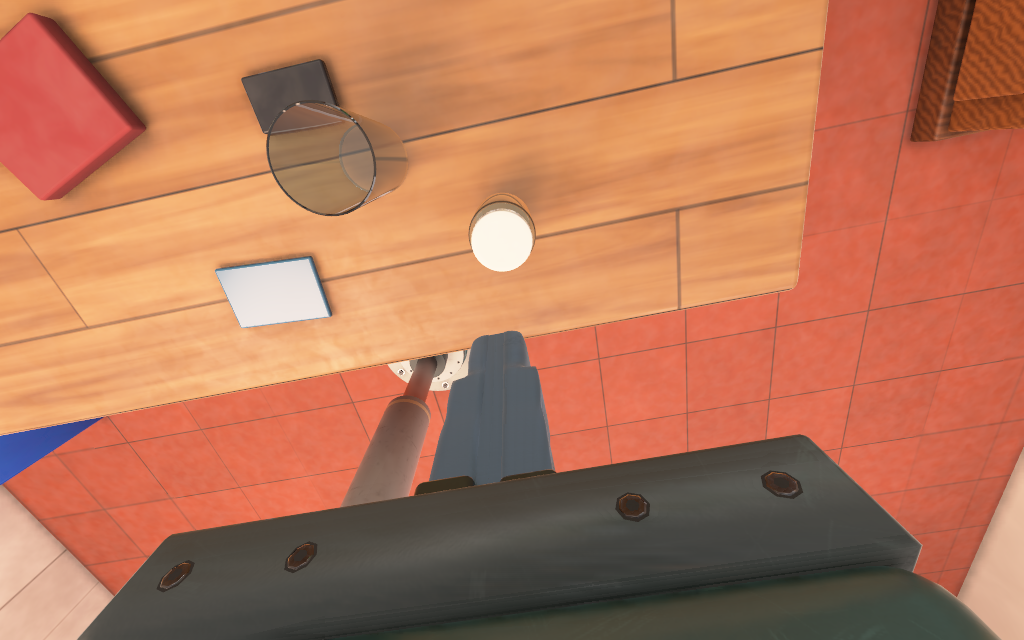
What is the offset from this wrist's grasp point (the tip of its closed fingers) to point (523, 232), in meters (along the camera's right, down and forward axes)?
(0.014, -0.093, 0.191)

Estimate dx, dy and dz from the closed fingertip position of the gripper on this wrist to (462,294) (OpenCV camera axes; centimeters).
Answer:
(-5.9, -4.6, 33.0)

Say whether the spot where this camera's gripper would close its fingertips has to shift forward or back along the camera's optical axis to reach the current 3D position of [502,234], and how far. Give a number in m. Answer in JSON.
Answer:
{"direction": "forward", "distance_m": 0.191}

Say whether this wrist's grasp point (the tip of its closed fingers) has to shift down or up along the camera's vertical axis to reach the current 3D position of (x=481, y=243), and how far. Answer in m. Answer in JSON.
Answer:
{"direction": "up", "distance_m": 0.083}

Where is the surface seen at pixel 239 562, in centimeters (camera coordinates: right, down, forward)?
(-4.3, 3.8, 5.9)

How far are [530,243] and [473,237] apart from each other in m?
0.05

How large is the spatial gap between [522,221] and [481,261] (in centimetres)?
5.2

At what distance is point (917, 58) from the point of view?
3.443 feet

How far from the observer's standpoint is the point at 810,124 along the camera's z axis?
0.41 m

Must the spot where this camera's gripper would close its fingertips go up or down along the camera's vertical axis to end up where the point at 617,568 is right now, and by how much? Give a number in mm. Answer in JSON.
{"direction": "down", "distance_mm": 17}

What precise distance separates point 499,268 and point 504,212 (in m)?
0.05

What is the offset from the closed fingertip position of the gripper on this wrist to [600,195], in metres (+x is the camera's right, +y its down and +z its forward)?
(0.105, -0.156, 0.284)

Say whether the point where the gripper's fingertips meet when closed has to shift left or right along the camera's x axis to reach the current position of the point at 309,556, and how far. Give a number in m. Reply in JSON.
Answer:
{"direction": "left", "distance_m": 0.027}

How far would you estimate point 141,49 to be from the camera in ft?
1.23

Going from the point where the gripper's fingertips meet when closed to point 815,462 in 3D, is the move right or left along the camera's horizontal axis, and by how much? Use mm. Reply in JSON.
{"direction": "right", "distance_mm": 48}

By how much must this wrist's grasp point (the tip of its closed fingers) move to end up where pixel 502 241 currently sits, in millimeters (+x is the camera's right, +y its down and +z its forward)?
(-5, -85, 194)

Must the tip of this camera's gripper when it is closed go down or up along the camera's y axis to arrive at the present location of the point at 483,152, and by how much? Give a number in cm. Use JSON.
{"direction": "up", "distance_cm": 19.7}

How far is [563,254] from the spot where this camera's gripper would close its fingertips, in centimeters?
33.2

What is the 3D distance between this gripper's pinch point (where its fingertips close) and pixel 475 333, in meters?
0.35

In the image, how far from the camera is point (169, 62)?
379 mm
